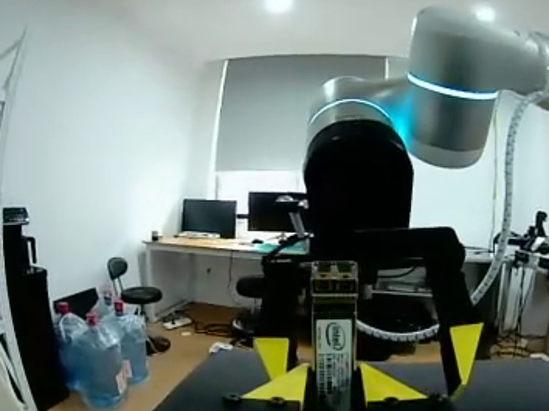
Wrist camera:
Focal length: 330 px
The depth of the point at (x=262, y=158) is 3.14 meters.
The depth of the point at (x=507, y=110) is 2.51 meters.
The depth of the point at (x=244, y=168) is 3.20 meters.
